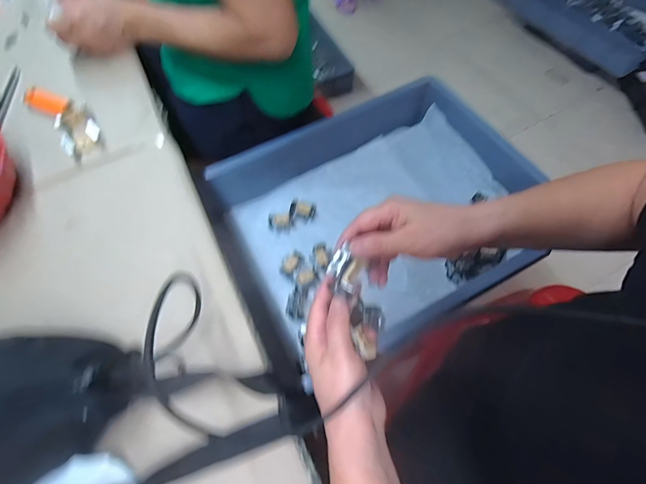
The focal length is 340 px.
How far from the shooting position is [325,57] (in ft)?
5.321

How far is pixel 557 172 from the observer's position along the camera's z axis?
5.015 feet

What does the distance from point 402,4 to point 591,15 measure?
0.867m

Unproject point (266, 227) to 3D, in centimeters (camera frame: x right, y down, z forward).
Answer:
(-11.4, -2.8, 68.1)

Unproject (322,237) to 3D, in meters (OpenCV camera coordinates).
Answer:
(-0.001, -0.010, 0.671)

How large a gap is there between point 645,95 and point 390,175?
56.25 inches

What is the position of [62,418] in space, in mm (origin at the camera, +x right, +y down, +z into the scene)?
(-197, 133, 258)

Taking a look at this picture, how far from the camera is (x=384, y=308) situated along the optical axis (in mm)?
588

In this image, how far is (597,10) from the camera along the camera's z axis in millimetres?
1523

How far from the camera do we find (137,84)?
23.10 inches

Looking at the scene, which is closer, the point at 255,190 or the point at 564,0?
the point at 255,190

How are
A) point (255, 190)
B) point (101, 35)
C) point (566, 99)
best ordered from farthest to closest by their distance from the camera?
point (566, 99) > point (255, 190) > point (101, 35)

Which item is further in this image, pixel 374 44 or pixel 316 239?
pixel 374 44

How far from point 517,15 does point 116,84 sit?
179.8 centimetres

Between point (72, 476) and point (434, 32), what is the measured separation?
2194 mm

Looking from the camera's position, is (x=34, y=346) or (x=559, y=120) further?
(x=559, y=120)

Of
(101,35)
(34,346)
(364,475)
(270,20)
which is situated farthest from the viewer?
(101,35)

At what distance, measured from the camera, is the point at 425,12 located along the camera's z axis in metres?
1.810

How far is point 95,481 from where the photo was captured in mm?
271

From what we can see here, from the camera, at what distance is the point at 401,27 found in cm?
185.8

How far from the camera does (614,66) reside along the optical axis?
52.61 inches

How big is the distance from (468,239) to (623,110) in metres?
1.772

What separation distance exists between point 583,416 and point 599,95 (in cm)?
167.1
